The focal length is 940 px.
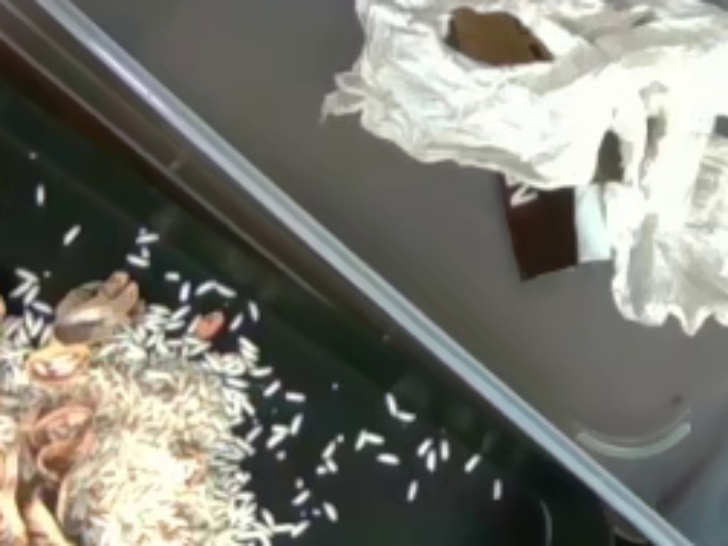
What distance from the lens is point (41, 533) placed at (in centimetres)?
28.8

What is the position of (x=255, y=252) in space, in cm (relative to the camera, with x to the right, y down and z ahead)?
(-3.2, -0.6, 30.9)

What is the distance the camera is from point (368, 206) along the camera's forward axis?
312mm

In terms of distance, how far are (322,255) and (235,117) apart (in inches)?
4.59

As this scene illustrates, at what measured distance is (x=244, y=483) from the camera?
0.299 meters

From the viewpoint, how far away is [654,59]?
0.256 meters

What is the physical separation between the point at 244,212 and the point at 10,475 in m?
0.102

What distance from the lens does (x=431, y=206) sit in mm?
313

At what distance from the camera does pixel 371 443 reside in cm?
30.3

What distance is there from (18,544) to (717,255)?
226 millimetres

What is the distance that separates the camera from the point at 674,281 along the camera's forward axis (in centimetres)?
28.8

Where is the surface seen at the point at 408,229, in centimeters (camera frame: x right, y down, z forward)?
(1.6, -1.4, 31.1)

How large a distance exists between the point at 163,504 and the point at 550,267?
0.135 meters

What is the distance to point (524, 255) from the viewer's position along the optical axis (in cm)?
29.9

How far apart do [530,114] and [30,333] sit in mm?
162

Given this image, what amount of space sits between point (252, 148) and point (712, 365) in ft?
0.555

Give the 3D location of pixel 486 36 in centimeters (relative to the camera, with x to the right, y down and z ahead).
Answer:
(3.7, -7.1, 28.0)

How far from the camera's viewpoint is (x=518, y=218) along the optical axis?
0.299 m
